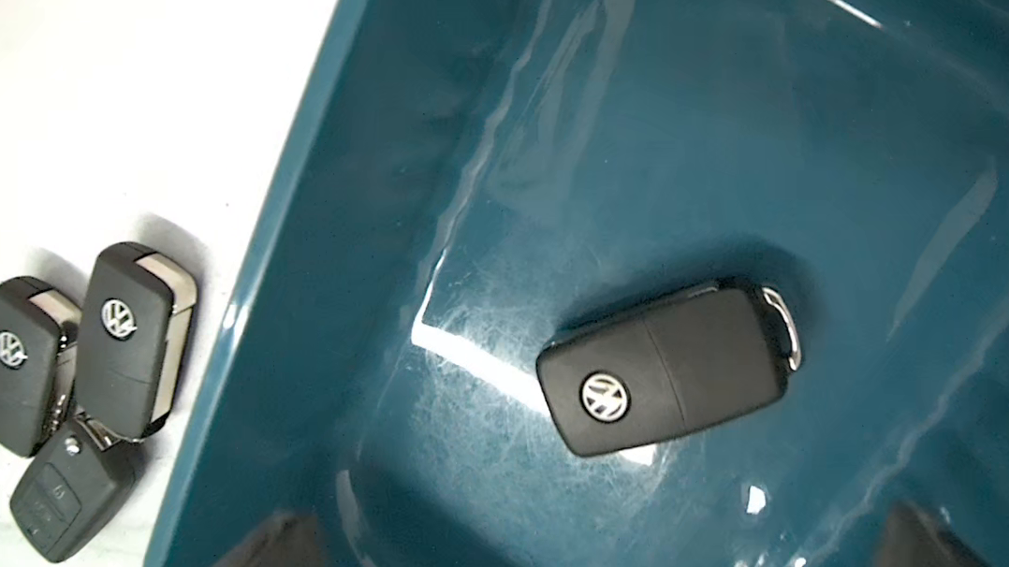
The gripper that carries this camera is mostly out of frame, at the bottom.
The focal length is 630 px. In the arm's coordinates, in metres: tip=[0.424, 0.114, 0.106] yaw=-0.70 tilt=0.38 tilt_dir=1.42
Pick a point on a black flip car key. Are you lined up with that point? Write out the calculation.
Black flip car key: pixel (27, 327)
Spot straight below the gripper: (650, 363)
Offset right in the image ≈ -0.220 m
Offset up in the image ≈ -0.013 m, after correcting for the viewing angle (in raw pixels, the point is above the landing spot)
Image right, in the arm's axes = (cos(yaw), sin(yaw)) = (cos(-0.70), sin(-0.70)) = (0.765, -0.644)
Image up, in the arm's axes = (-sin(yaw), cos(yaw)) = (0.644, 0.765)
Move = offset right * image right + offset up * image up = -0.220 * (0.765, -0.644) + (-0.013) * (0.644, 0.765) = (-0.177, 0.132) m
New position = tip + move = (0.424, 0.114) + (-0.177, 0.132) = (0.247, 0.246) m
Distance to move = sqrt((-0.177)^2 + 0.132^2) = 0.221 m
Lined up (within 0.02 m)? 0.221 >= 0.02, so no
